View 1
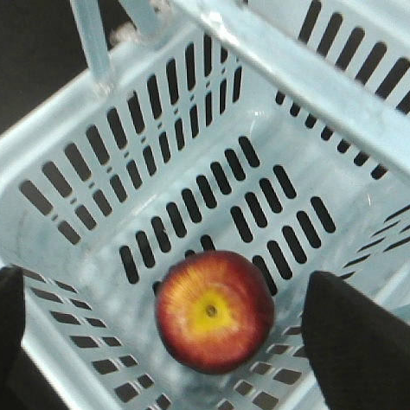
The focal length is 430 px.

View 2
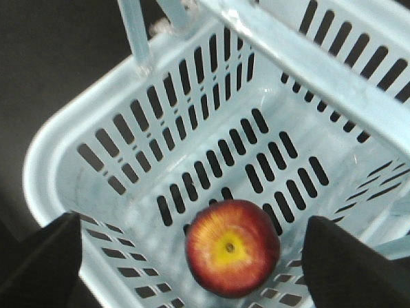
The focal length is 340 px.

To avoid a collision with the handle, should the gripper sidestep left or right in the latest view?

left

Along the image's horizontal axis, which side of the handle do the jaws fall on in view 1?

left

